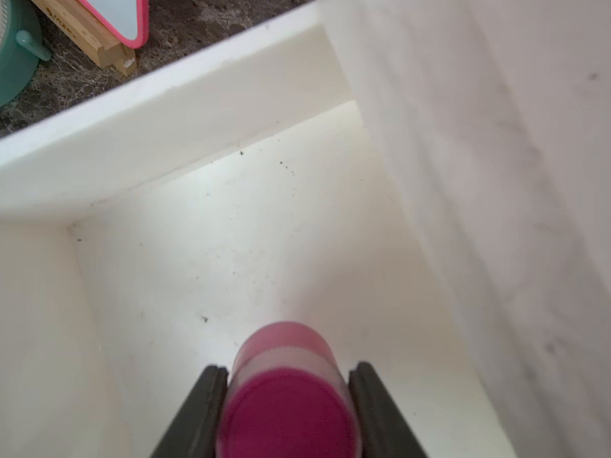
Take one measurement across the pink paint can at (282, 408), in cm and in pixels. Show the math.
True size: about 2.8 cm
Endpoints: (222, 408), (355, 408)
Size in the image = 355 - 222 = 133 px
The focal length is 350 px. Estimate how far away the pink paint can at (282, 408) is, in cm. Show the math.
Distance from the camera = focal length * true size / size in the image = 350 * 2.8 / 133 = 7.4 cm
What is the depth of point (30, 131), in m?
0.081
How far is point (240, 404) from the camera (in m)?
0.073
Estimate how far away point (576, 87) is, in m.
0.059
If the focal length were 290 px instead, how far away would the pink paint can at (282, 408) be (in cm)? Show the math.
Distance from the camera = focal length * true size / size in the image = 290 * 2.8 / 133 = 6.1 cm
